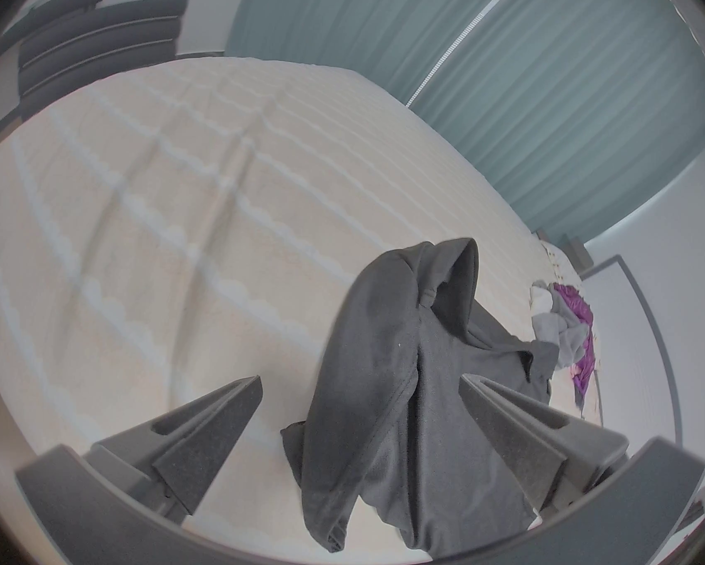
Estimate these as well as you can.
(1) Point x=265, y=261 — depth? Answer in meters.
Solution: 0.178 m.
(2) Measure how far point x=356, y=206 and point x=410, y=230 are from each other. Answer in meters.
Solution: 0.092 m.
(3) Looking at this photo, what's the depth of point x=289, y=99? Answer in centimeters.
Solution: 33.6 cm.
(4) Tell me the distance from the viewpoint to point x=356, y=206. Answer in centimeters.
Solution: 27.1 cm.
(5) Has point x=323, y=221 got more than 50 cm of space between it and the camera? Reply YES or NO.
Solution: NO.
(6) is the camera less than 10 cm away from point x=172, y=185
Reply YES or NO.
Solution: NO.
